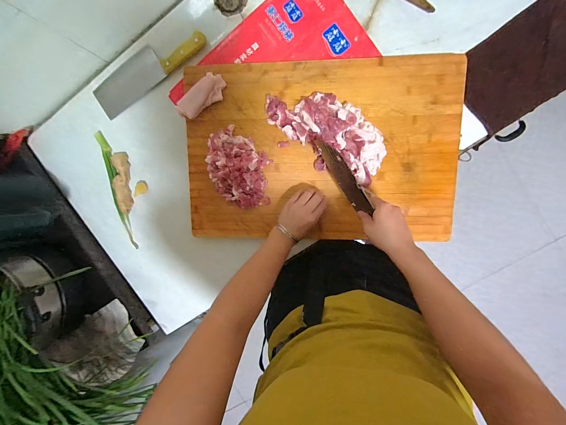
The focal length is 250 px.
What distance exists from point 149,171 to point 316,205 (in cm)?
41.3

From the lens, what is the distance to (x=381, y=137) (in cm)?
51.2

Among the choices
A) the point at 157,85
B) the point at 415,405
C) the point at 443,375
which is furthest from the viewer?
the point at 157,85

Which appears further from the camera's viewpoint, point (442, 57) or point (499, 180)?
point (499, 180)

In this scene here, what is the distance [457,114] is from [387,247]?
0.32m

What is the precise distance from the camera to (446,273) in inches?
48.79

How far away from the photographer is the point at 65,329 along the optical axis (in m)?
0.56

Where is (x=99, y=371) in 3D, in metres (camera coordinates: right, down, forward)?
(-0.407, 0.353, 0.563)

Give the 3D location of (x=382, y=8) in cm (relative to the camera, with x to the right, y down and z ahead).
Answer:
(20.1, -41.2, 51.4)

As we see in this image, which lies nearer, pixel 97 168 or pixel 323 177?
pixel 323 177

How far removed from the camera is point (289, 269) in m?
0.57

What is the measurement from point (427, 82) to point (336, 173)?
0.26 m

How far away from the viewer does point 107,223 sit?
63.2cm

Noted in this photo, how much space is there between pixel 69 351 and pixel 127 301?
5.56 inches

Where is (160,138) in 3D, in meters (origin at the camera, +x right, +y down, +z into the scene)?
(-0.289, -0.174, 0.599)

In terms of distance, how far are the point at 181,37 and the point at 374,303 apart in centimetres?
65.4

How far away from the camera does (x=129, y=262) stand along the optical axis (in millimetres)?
642

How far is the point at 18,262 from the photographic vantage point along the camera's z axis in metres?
0.50

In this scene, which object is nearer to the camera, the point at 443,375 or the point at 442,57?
the point at 443,375

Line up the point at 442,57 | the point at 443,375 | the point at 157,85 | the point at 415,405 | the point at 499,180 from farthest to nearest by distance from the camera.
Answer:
1. the point at 499,180
2. the point at 157,85
3. the point at 442,57
4. the point at 443,375
5. the point at 415,405

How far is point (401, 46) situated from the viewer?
0.53 metres

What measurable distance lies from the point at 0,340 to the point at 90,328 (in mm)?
187

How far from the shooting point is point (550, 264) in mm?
1275
